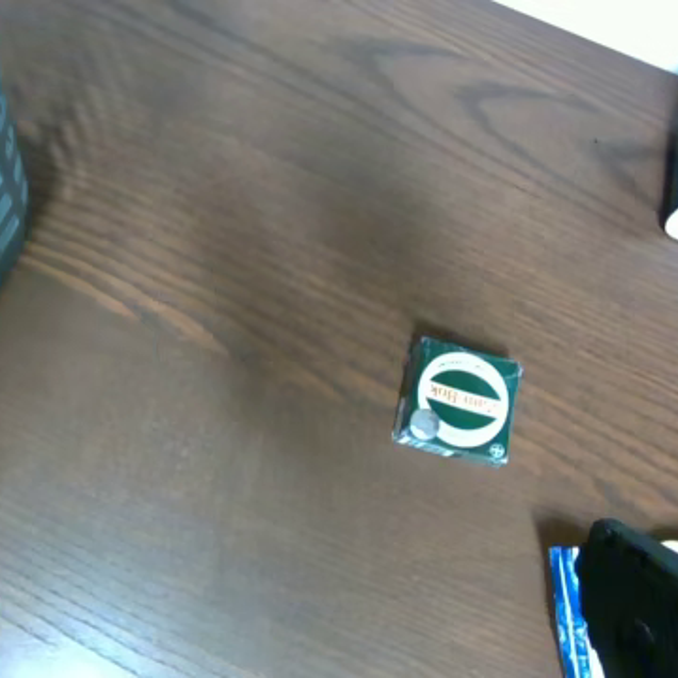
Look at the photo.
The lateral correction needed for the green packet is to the right.
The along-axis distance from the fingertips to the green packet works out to 0.242 meters.
